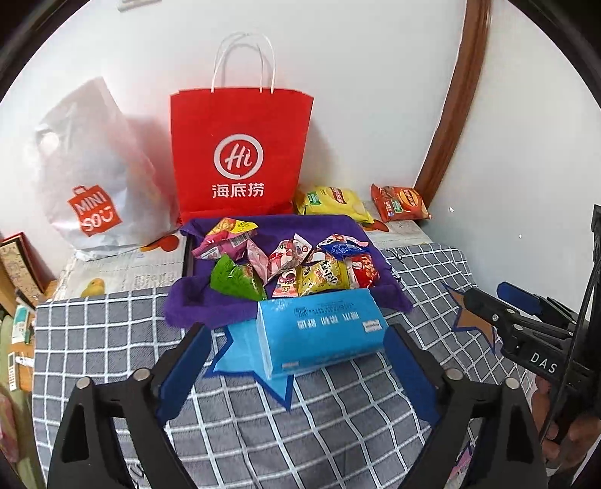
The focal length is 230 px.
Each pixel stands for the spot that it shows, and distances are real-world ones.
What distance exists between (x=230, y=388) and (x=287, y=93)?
1.383ft

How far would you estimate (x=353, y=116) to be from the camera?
487 mm

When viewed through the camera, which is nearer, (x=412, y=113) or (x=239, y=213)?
(x=239, y=213)

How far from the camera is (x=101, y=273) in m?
0.311

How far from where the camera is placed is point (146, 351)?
0.234 m

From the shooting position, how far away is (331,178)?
591 mm

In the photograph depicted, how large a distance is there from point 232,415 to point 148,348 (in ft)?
0.465

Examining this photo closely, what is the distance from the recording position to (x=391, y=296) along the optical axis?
14.12 inches

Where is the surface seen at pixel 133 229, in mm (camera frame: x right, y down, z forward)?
(-296, -32, 340)

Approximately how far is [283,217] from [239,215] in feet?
0.288

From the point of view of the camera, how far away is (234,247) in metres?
0.352

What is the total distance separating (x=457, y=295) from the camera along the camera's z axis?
1.356ft

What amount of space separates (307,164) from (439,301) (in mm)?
423

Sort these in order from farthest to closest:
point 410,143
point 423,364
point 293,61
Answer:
1. point 410,143
2. point 293,61
3. point 423,364

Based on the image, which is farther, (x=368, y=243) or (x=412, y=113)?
(x=412, y=113)

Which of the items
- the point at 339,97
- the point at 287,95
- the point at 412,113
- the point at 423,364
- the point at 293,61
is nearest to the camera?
the point at 423,364

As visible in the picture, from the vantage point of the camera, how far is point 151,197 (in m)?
0.349

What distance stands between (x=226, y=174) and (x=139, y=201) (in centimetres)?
16.1

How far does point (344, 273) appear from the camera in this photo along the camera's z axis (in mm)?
360

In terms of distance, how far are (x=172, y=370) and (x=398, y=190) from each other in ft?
2.283

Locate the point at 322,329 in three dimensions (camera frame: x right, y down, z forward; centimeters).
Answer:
(2.6, 9.6, 25.3)

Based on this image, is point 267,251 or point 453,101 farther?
point 453,101

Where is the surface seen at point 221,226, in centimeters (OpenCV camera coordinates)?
(-12.3, -3.0, 34.9)
